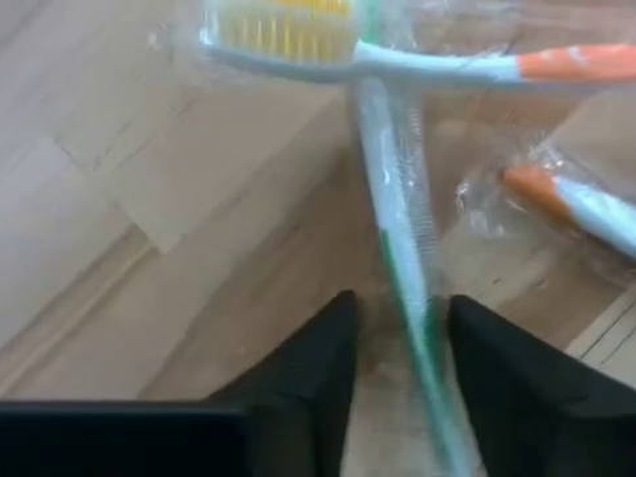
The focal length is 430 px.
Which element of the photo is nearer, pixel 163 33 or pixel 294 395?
pixel 294 395

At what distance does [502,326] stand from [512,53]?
60 millimetres

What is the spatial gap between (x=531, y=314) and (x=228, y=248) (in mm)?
72

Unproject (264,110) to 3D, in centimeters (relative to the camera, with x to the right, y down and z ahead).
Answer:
(-1.1, -2.8, 9.5)

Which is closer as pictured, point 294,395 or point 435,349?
point 294,395

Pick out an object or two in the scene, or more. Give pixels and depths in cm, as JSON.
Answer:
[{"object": "green-handled toothbrush", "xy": [396, 199], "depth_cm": 9.2}, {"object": "orange-handled toothbrush", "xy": [490, 60], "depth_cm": 8.7}]

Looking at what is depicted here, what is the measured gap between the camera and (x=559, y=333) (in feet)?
0.313

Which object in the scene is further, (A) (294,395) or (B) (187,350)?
(B) (187,350)

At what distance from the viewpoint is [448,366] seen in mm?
94

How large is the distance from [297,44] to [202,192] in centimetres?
3.8

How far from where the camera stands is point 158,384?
10.4 cm

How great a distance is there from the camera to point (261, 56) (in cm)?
9.1

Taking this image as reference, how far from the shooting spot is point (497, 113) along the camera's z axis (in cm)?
9.1

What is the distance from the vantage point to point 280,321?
0.101 meters

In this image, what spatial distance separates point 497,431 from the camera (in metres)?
0.072

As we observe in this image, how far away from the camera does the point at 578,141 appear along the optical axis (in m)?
0.090

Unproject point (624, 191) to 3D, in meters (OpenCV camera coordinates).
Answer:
(0.069, -0.011, 0.090)

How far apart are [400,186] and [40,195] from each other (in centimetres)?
8.0
